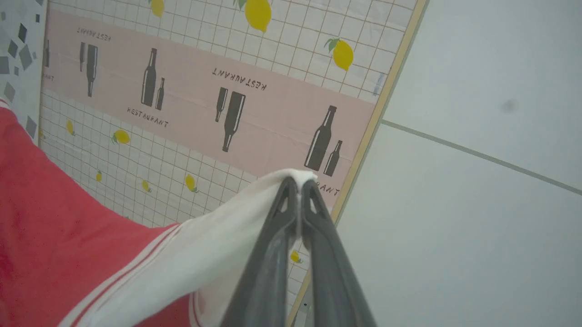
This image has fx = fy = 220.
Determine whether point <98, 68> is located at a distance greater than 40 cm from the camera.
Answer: yes
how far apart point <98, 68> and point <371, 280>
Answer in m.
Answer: 1.281 m
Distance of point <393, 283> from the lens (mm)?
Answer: 834 mm
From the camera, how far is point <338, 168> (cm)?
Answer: 63.6 cm
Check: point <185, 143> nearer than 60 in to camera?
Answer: yes
